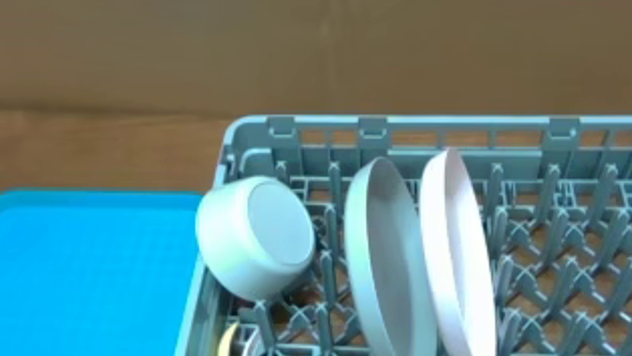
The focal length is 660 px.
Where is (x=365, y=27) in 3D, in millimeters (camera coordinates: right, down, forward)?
(53, -162, 713)

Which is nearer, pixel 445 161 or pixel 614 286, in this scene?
pixel 445 161

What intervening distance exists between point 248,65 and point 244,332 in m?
0.33

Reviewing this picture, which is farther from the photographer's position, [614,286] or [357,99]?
[357,99]

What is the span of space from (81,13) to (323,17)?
0.28 meters

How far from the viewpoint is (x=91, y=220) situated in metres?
0.74

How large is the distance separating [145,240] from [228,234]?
19.4 cm

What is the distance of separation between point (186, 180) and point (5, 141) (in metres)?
0.27

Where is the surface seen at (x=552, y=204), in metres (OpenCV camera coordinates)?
(0.242, 0.027, 0.671)

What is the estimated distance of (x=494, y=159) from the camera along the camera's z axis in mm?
678

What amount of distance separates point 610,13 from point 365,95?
0.906 ft

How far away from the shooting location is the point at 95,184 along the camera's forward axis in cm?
78.3

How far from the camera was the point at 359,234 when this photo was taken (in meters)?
0.45

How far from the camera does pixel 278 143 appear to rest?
688 mm

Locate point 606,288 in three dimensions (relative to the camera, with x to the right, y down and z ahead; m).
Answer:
(0.278, 0.106, 0.624)

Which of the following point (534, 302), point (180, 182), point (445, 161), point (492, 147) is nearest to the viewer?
point (445, 161)

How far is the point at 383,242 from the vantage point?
1.794ft

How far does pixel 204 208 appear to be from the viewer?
584 mm

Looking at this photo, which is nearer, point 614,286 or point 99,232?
point 614,286

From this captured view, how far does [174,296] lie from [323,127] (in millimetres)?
230

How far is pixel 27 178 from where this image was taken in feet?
2.62

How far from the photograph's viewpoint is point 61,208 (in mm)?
754

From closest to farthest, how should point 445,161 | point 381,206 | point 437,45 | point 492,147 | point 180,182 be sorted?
point 445,161, point 381,206, point 492,147, point 437,45, point 180,182
